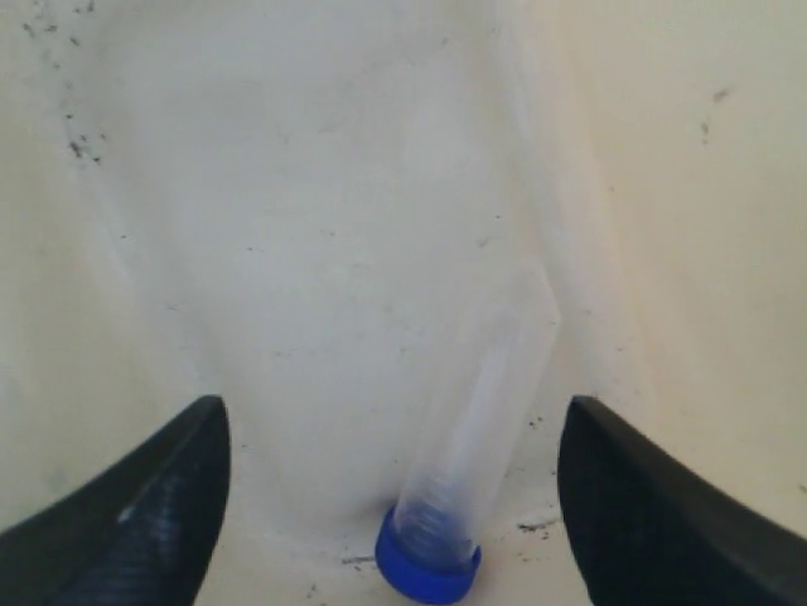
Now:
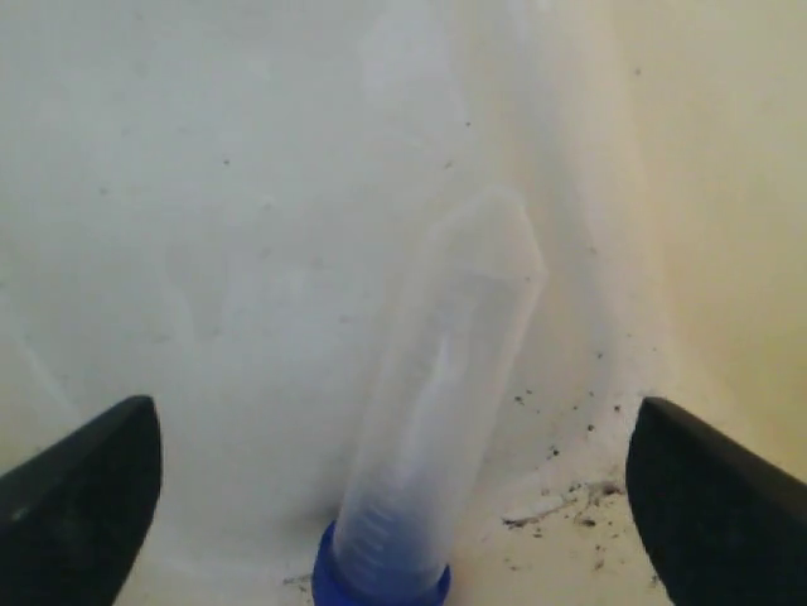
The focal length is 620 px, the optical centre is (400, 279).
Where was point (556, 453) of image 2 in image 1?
hidden
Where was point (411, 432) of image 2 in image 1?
[451, 444]
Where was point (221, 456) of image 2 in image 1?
[310, 451]
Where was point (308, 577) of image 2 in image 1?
[364, 557]
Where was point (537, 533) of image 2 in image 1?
[545, 536]
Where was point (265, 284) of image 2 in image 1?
[355, 324]
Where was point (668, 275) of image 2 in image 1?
[645, 336]
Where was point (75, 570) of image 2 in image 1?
on the gripper
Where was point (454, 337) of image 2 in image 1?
[486, 372]
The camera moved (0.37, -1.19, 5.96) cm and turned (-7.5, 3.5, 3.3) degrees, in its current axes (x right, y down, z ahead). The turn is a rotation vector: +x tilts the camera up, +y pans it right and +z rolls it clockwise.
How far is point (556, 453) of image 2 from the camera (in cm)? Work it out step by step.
Same point in image 1: hidden, so can't triangulate
Estimated depth ≈ 16.5 cm
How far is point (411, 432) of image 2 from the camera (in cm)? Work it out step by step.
Same point in image 1: (451, 444)
Lens distortion: small
Corrected for the turn = (451, 444) rotated by (7.5, -3.5, -3.3) degrees = (419, 357)
Shift in y = 357 - 432 = -75 px
Pixels from centre = 357 - 279 = 78 px
Depth = (focal length * move down - pixels from centre * move ahead) / shift = (620 * (-1.19) - 78 * 5.96) / (-75) = (-737.8 - 464.88) / (-75) = -1202.68 / (-75) = 16.0 cm
